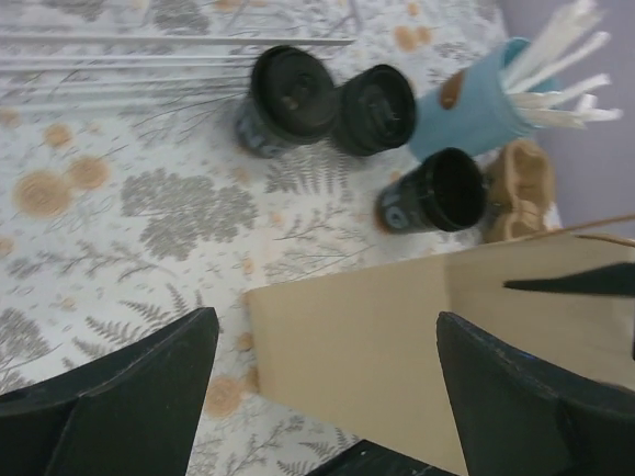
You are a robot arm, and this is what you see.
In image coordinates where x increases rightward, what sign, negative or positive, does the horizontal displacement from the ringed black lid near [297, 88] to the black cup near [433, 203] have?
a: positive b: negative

a

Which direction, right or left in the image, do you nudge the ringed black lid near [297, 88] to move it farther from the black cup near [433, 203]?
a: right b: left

b

